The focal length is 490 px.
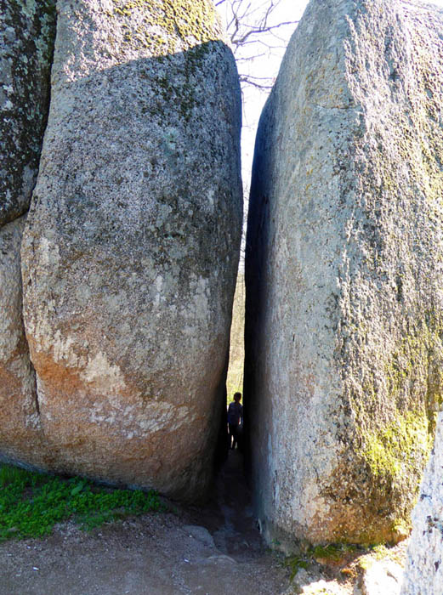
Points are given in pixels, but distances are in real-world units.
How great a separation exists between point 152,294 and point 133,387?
0.78 metres

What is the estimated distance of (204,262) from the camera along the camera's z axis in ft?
13.8

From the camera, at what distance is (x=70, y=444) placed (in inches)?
166

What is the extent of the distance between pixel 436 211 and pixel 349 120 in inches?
41.9

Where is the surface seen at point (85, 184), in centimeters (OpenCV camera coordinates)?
(-107, -90, 386)

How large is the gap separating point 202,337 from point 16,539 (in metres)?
2.03

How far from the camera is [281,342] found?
13.3 ft

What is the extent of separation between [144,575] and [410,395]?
2.32 meters

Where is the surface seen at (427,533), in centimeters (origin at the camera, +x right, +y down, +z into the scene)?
(60, 69, 143)

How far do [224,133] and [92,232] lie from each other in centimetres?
166

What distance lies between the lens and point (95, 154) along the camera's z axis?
3.91 metres

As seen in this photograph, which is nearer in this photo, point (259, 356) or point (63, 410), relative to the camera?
point (63, 410)

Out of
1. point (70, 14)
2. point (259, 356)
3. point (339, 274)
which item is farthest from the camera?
point (259, 356)

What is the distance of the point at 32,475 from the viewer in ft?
14.1

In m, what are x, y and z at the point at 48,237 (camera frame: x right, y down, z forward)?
(-1.34, -0.46, 3.79)

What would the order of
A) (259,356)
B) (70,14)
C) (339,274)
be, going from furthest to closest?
(259,356)
(70,14)
(339,274)

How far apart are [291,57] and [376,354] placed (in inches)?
109

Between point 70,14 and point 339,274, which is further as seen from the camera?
point 70,14

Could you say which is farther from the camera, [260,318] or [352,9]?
[260,318]

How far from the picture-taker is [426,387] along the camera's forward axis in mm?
3814

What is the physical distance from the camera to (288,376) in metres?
3.86

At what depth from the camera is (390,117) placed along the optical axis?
12.6 ft

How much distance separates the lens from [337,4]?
384 cm
